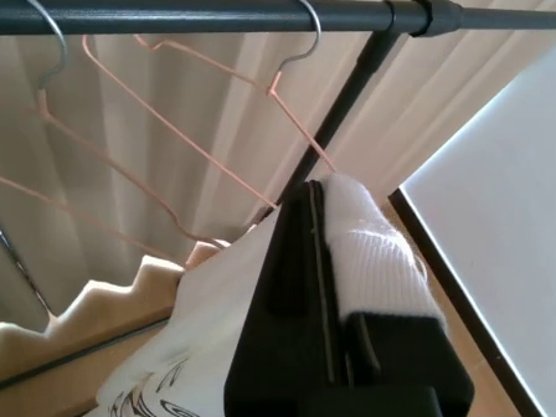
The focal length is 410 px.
* **true distance the spot at x=277, y=123 to the spot at x=225, y=109 (inches):** 7.8
* **depth at the spot at x=225, y=109 (inches):** 29.1
* **the spot at x=76, y=374 depth value (inches):** 45.8
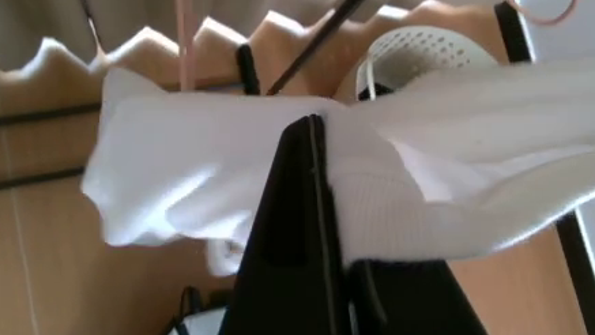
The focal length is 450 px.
* **true distance the spot at x=21, y=101 to the spot at x=60, y=219 (inches):** 12.9
* **depth at the spot at x=60, y=219 (inches):** 44.3
* **the spot at x=139, y=36 depth value (inches):** 48.9
